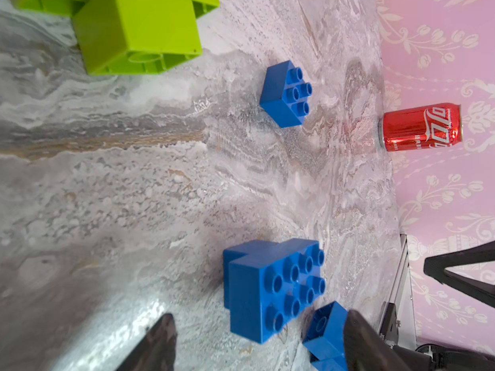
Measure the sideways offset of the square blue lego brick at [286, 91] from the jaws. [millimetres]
17 mm right

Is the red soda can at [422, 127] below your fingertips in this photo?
No

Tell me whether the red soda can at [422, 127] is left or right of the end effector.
Right

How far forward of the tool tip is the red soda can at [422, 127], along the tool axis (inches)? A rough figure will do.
Roughly 14 in

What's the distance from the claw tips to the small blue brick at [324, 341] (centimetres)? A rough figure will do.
Roughly 15 cm

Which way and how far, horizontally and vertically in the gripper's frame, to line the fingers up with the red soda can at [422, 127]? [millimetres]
253 mm right; 44 mm down

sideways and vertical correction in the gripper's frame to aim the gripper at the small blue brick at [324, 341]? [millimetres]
49 mm right; 119 mm down

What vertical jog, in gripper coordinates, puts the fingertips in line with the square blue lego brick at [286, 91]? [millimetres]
52 mm up

